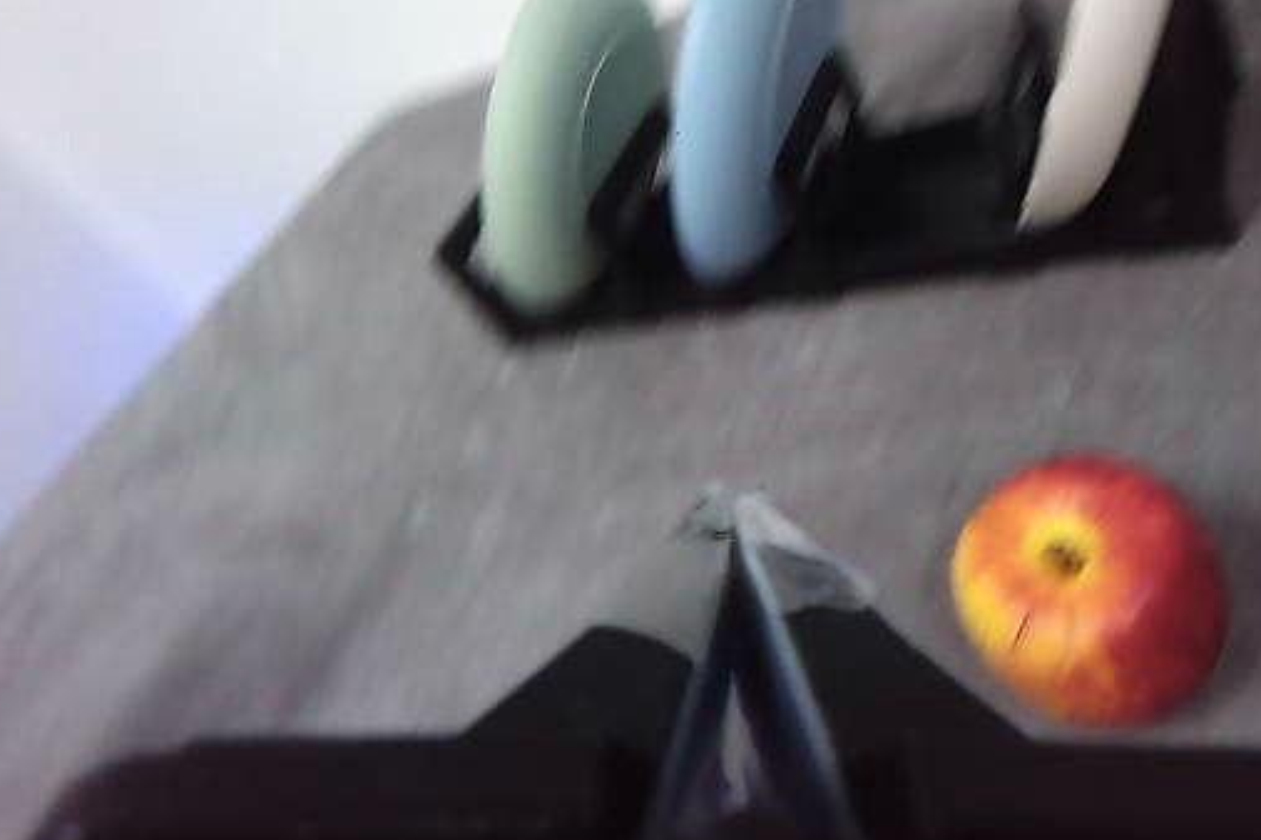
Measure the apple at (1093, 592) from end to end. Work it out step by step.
Physical size ~ 6.9 cm
Edges: (1004, 682), (1185, 501)
Apparent size = sqrt((1185 - 1004)**2 + (682 - 501)**2) = 256 px
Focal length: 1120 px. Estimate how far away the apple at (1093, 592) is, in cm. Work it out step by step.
Distance = focal length * physical size / apparent size = 1120 * 6.9 / 256 = 30.2 cm
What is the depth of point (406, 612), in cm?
53.0
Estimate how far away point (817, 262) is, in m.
0.53
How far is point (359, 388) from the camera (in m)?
0.72
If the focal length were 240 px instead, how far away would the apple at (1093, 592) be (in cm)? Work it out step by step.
Distance = focal length * physical size / apparent size = 240 * 6.9 / 256 = 6.5 cm
